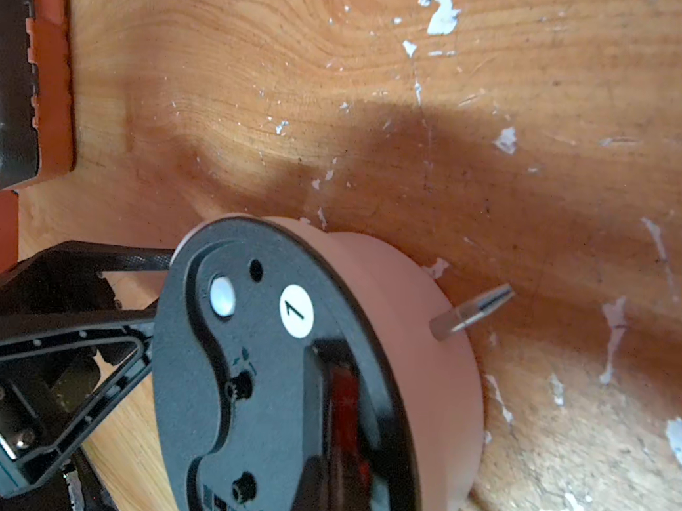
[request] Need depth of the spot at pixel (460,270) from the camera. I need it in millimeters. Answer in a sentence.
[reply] Looking through the camera, the spot at pixel (460,270) is about 142 mm away.
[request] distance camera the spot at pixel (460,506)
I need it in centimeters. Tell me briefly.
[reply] The spot at pixel (460,506) sits 14.6 cm from the camera.
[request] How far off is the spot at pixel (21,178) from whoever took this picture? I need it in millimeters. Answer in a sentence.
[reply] The spot at pixel (21,178) lies at roughly 362 mm from the camera.
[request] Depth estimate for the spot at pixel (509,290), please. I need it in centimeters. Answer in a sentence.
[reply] Relative to the camera, the spot at pixel (509,290) sits at a depth of 13.0 cm.
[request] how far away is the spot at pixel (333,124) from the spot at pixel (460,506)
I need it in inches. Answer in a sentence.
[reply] The direct distance between the spot at pixel (460,506) and the spot at pixel (333,124) works out to 5.2 in.
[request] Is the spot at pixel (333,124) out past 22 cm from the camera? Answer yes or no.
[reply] no
